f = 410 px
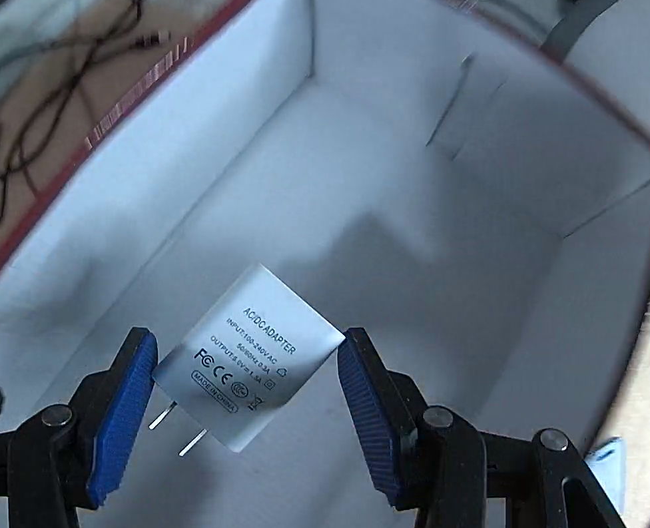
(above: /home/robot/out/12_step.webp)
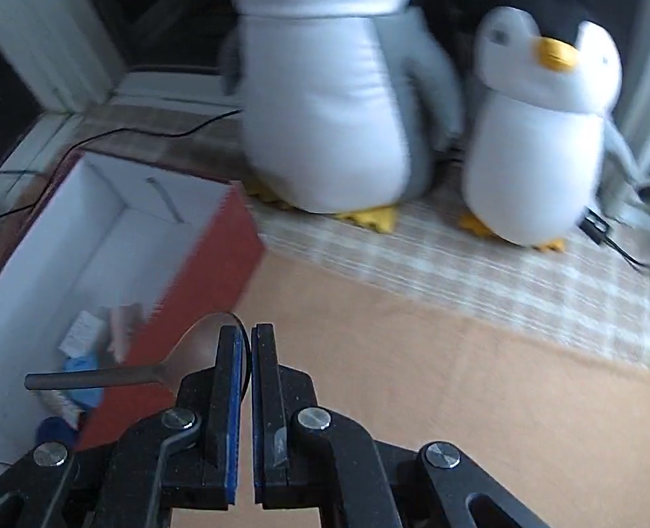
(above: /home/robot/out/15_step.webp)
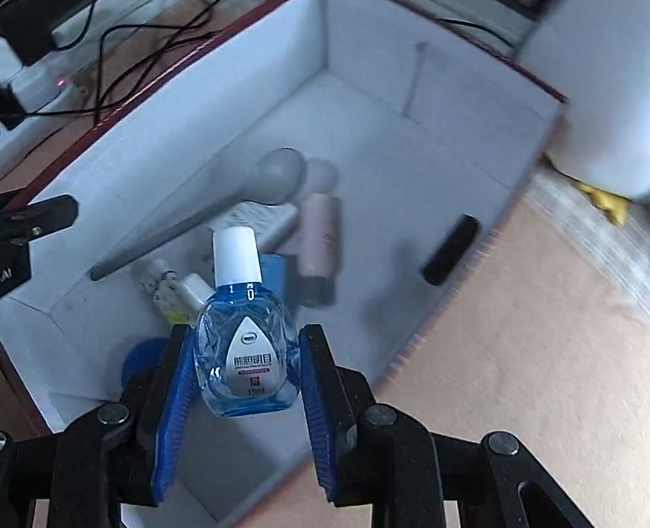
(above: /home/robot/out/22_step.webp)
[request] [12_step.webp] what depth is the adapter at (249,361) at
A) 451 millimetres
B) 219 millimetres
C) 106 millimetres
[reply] C
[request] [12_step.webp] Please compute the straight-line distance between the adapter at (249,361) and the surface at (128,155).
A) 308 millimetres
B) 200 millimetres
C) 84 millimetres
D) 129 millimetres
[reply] C
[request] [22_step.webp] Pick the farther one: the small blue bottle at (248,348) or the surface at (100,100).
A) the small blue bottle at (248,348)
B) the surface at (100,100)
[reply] B
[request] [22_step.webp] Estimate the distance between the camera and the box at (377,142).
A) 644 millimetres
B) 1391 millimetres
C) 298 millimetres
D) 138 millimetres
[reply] C
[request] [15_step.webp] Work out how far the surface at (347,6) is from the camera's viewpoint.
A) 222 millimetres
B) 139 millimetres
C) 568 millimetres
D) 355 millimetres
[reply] A
